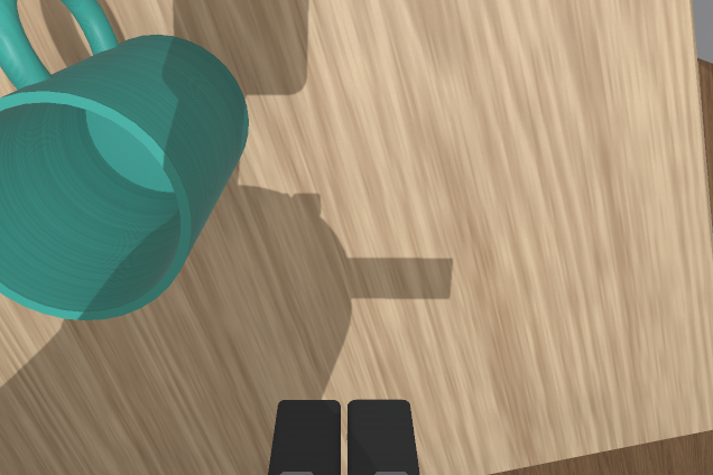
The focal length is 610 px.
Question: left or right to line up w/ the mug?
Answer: Left.

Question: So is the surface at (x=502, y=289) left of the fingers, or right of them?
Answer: Right.

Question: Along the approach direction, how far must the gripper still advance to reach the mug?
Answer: Approx. 14.9 centimeters.

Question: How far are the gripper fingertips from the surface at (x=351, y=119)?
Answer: Approx. 17.2 centimeters.

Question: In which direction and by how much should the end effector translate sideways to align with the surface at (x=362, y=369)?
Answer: Right 0.9 centimeters.

